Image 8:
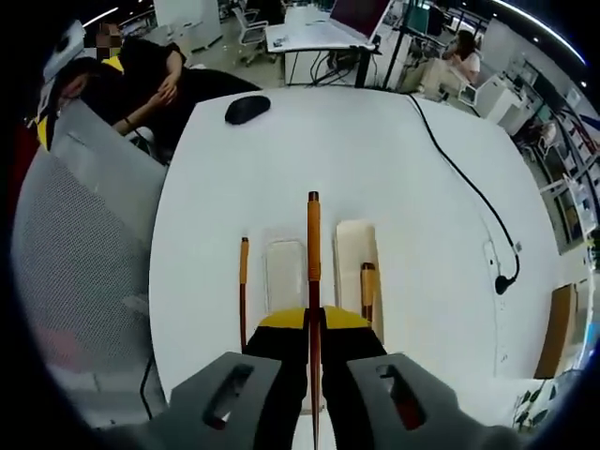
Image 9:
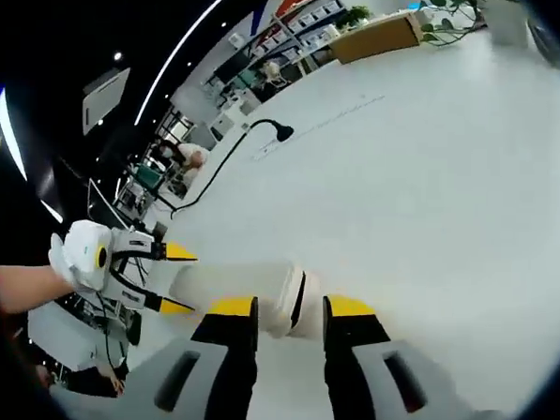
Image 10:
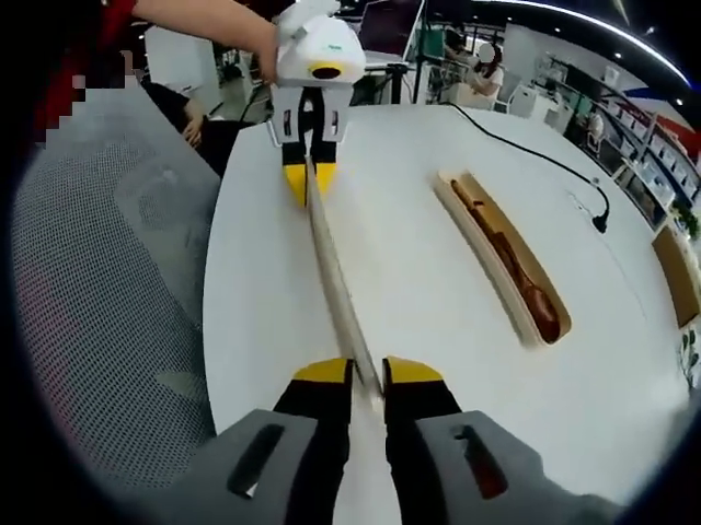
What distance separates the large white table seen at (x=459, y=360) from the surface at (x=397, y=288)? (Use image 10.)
~8.0 cm.
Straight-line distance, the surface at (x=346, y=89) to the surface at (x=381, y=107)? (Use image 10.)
~37.5 cm.
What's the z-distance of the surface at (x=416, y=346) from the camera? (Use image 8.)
~19.8 cm.
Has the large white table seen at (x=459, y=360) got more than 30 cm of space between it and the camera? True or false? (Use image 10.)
False.
